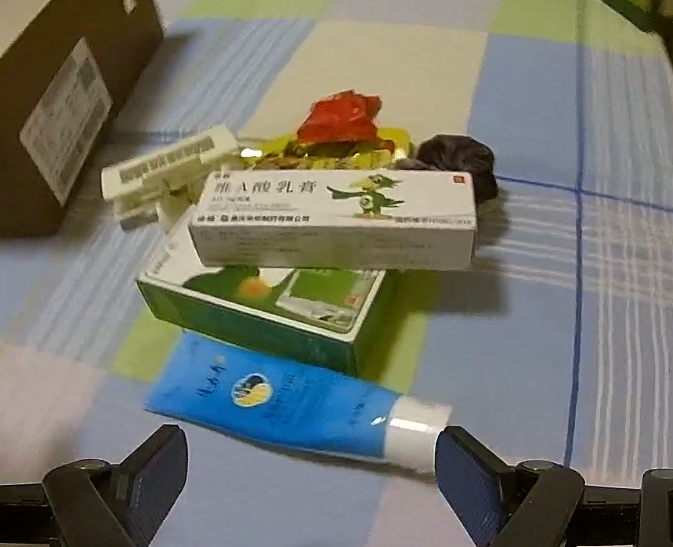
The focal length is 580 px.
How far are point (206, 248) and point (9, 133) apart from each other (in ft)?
0.47

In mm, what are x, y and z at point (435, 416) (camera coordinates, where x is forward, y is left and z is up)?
(218, -38, -54)

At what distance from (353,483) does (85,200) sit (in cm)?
25.7

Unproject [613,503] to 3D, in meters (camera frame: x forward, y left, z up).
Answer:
(0.083, -0.046, -0.037)

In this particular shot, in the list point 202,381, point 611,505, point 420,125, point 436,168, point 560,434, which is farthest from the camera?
point 420,125

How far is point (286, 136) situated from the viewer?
368mm

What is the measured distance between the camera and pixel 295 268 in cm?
26.9

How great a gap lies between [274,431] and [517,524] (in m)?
0.18

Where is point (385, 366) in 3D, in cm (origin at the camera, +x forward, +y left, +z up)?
(26.9, -2.3, -4.3)

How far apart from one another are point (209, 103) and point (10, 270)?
187 millimetres

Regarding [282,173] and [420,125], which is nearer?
[282,173]

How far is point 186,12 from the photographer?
515mm

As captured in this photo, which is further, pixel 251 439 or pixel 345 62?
pixel 345 62

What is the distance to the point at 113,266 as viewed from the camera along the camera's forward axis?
1.064ft

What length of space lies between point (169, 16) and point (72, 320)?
1.146ft

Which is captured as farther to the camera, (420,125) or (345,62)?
(345,62)

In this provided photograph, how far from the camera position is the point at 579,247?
30.1cm

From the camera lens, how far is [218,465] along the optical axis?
0.798ft

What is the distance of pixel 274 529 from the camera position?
0.22 m

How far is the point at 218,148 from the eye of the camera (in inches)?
13.50

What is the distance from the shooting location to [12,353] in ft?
0.95

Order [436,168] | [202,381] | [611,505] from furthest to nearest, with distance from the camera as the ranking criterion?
[436,168] > [202,381] > [611,505]

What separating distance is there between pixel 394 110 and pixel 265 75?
10.9cm
